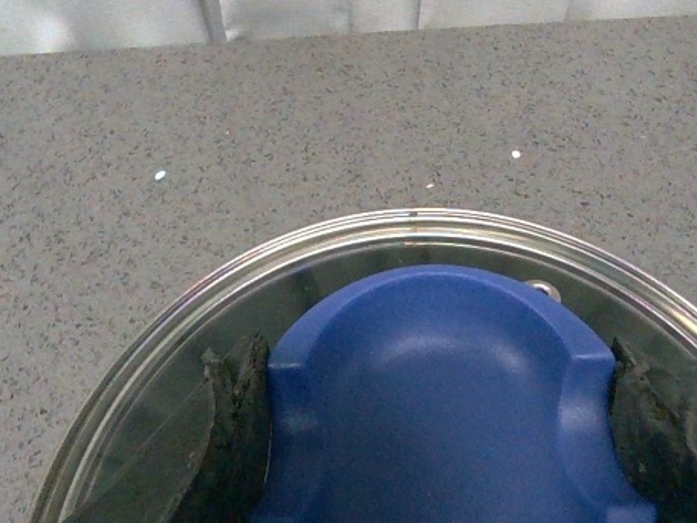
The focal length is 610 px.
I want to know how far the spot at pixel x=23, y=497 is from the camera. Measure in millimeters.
Roughly 216mm
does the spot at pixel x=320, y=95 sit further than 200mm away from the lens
Yes
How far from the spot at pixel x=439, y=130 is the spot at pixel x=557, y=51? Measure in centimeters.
Roughly 10.8cm
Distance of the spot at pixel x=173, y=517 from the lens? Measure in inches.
Roughly 2.5in
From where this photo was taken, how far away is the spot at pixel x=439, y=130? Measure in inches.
Roughly 12.8in
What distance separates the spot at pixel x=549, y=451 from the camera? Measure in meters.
Roughly 0.087m
